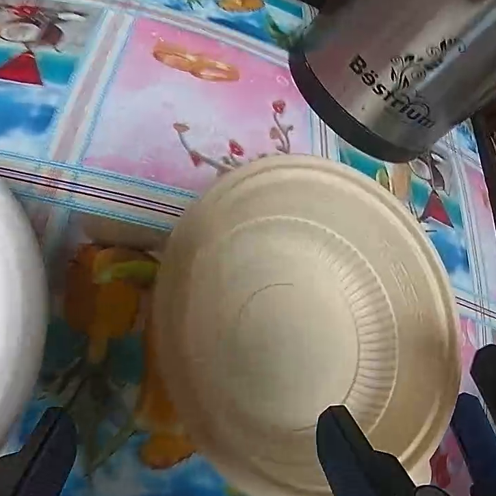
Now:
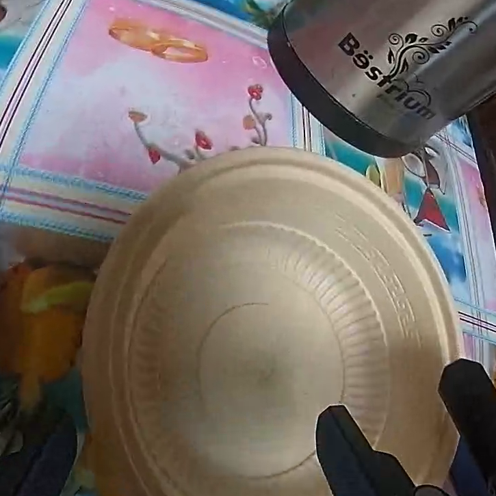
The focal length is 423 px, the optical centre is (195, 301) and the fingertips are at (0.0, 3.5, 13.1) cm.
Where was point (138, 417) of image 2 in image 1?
[188, 371]
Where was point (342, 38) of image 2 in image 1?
[352, 59]
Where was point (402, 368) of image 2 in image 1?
[409, 345]
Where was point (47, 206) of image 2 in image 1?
[111, 199]
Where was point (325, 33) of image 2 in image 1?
[337, 54]
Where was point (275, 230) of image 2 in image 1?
[300, 223]
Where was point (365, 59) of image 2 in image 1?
[372, 77]
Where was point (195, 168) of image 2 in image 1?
[231, 172]
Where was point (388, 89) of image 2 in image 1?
[393, 103]
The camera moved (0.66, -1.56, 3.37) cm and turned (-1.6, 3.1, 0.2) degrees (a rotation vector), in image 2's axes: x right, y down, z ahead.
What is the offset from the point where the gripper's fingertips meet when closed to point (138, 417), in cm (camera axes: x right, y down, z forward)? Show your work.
Same point in image 1: (188, 371)
Lens distortion: small
Corrected for the turn = (188, 371) rotated by (1.6, -3.1, -0.2) degrees = (165, 359)
Shift in y = 359 - 417 = -58 px
Pixels from centre = 359 - 301 = 58 px
Depth = (focal length * move down - pixels from centre * move ahead) / shift = (423 * (-1.56) - 58 * 3.37) / (-58) = (-659.88 - 195.46) / (-58) = -855.34 / (-58) = 14.7 cm
Right of the camera = (x - centre x) * depth / focal length = (138 - 195) * 14.7 / 423 = -2.0 cm
Down from the camera = (y - centre y) * depth / focal length = (417 - 301) * 14.7 / 423 = 4.0 cm
From the fingertips = (right, down, depth) - fingertips = (-2.0, 4.0, 14.7) - (0.0, 3.5, 13.1) = (-2.0, 0.5, 1.6) cm
Between the fingers? maybe
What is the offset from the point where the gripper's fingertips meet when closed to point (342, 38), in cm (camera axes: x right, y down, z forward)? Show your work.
Same point in image 1: (352, 59)
Lens distortion: too large to triangulate
Depth by eye ≈ 17.2 cm
Right of the camera ≈ 7.4 cm
Down from the camera ≈ -13.2 cm
From the fingertips = (right, down, depth) - fingertips = (7.4, -13.2, 17.2) - (0.0, 3.5, 13.1) = (7.4, -16.7, 4.1) cm
Between the fingers? no
